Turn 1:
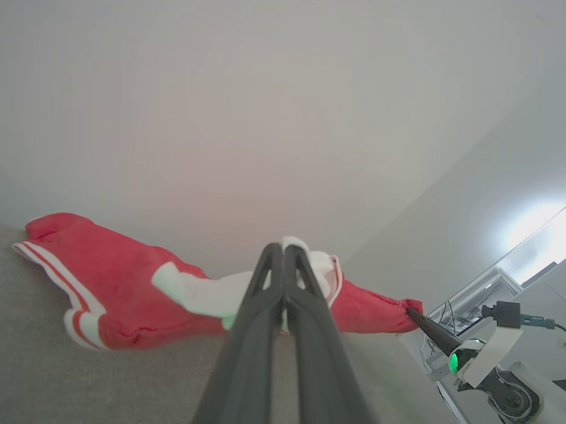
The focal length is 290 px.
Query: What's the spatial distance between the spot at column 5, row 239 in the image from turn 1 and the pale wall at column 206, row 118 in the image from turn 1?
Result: Approximately 252 millimetres.
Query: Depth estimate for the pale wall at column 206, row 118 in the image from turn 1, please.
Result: Approximately 391 millimetres.
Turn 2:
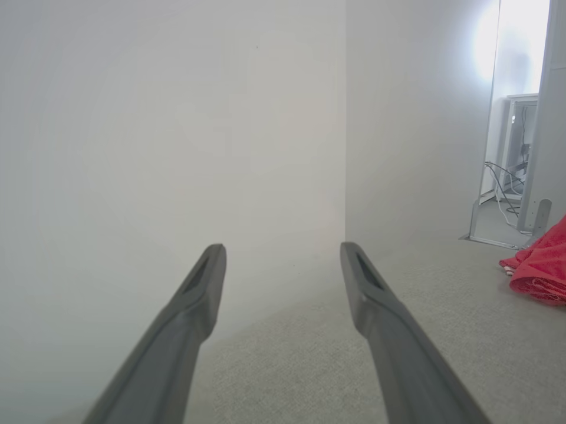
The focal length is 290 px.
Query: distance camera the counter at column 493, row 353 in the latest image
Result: Approximately 261 millimetres.
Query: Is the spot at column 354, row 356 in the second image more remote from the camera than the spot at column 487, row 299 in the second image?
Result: Nope.
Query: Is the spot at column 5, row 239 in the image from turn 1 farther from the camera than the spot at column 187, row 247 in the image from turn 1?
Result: Nope.
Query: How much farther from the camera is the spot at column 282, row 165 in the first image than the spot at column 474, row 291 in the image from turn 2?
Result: 112 millimetres.
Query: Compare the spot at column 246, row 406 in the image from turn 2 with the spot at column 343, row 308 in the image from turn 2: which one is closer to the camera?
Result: The spot at column 246, row 406 in the image from turn 2.
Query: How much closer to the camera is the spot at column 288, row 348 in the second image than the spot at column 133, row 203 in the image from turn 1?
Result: 133 millimetres.
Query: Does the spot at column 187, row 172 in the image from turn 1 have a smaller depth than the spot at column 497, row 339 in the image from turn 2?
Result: Nope.
